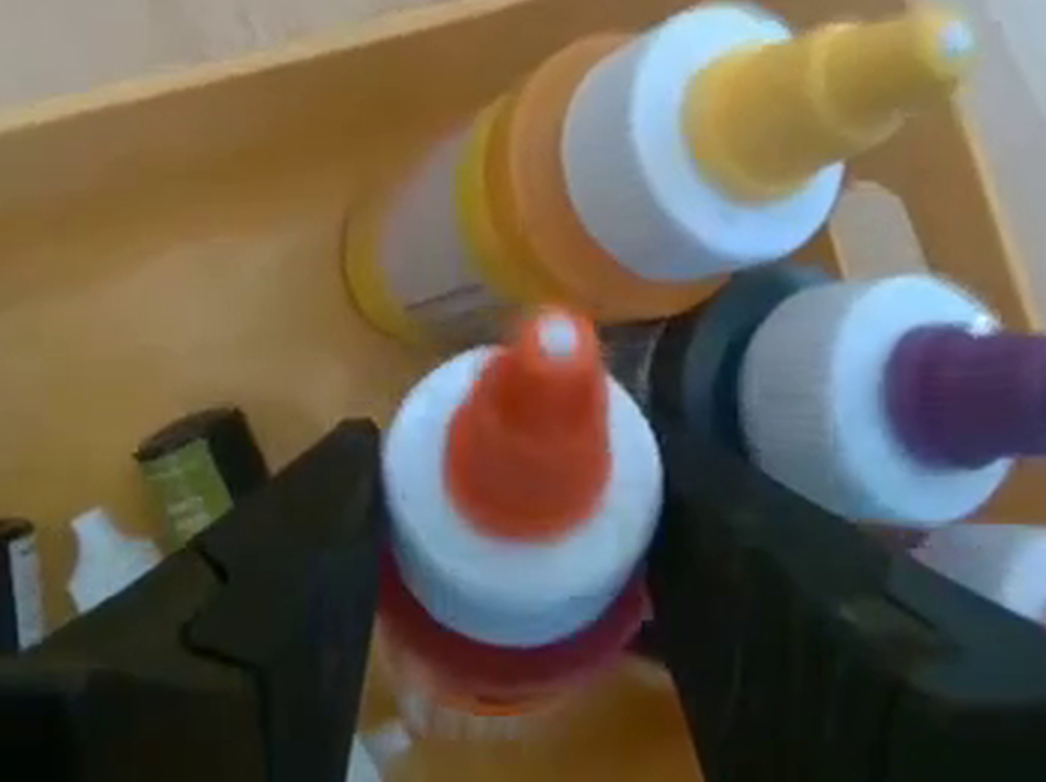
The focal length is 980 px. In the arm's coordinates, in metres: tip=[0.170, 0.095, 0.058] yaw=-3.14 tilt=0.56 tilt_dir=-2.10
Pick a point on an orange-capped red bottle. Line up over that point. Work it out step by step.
Orange-capped red bottle: at (517, 471)
Going straight down, the gripper lands at: (518, 486)
Gap right in the picture ≈ -0.013 m
Gap up in the picture ≈ 0.003 m
Picture right, in the arm's axes = (cos(yaw), sin(yaw)) = (cos(-3.14), sin(-3.14)) = (-1.000, -0.002)
Picture up, in the arm's axes = (-sin(yaw), cos(yaw)) = (0.002, -1.000)
Move = gap right × picture right + gap up × picture up = -0.013 × (-1.000, -0.002) + 0.003 × (0.002, -1.000) = (0.013, -0.003) m
Goal = tip + move = (0.170, 0.095) + (0.013, -0.003) = (0.183, 0.092) m
Length of the move = √(0.013² + (-0.003)²) = 0.013 m
Lined up before the move (within 0.02 m)? 0.013 < 0.02, so yes
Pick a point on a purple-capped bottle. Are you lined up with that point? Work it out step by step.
Purple-capped bottle: at (966, 393)
Going straight down, the gripper lands at: (518, 486)
Gap right in the picture ≈ 0.031 m
Gap up in the picture ≈ 0.010 m
Picture right, in the arm's axes = (cos(yaw), sin(yaw)) = (cos(-3.14), sin(-3.14)) = (-1.000, -0.002)
Picture up, in the arm's axes = (-sin(yaw), cos(yaw)) = (0.002, -1.000)
Move = gap right × picture right + gap up × picture up = 0.031 × (-1.000, -0.002) + 0.010 × (0.002, -1.000) = (-0.031, -0.010) m
Goal = tip + move = (0.170, 0.095) + (-0.031, -0.010) = (0.139, 0.085) m
Length of the move = √((-0.031)² + (-0.010)²) = 0.033 m
Lined up (within 0.02 m)? 0.033 ≥ 0.02, so no
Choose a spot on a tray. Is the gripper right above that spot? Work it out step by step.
Tray: at (70, 115)
Going straight down, the gripper lands at: (518, 486)
Gap right in the picture ≈ -0.050 m
Gap up in the picture ≈ 0.043 m
Picture right, in the arm's axes = (cos(yaw), sin(yaw)) = (cos(-3.14), sin(-3.14)) = (-1.000, -0.002)
Picture up, in the arm's axes = (-sin(yaw), cos(yaw)) = (0.002, -1.000)
Move = gap right × picture right + gap up × picture up = -0.050 × (-1.000, -0.002) + 0.043 × (0.002, -1.000) = (0.050, -0.043) m
Goal = tip + move = (0.170, 0.095) + (0.050, -0.043) = (0.220, 0.052) m
Length of the move = √(0.050² + (-0.043)²) = 0.066 m
Lined up (within 0.02 m)? 0.066 ≥ 0.02, so no
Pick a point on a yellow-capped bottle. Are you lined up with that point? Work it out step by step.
Yellow-capped bottle: at (726, 127)
Going straight down, the gripper lands at: (518, 486)
Gap right in the picture ≈ 0.012 m
Gap up in the picture ≈ 0.036 m
Picture right, in the arm's axes = (cos(yaw), sin(yaw)) = (cos(-3.14), sin(-3.14)) = (-1.000, -0.002)
Picture up, in the arm's axes = (-sin(yaw), cos(yaw)) = (0.002, -1.000)
Move = gap right × picture right + gap up × picture up = 0.012 × (-1.000, -0.002) + 0.036 × (0.002, -1.000) = (-0.012, -0.036) m
Goal = tip + move = (0.170, 0.095) + (-0.012, -0.036) = (0.158, 0.059) m
Length of the move = √((-0.012)² + (-0.036)²) = 0.038 m
Lined up (within 0.02 m)? 0.038 ≥ 0.02, so no
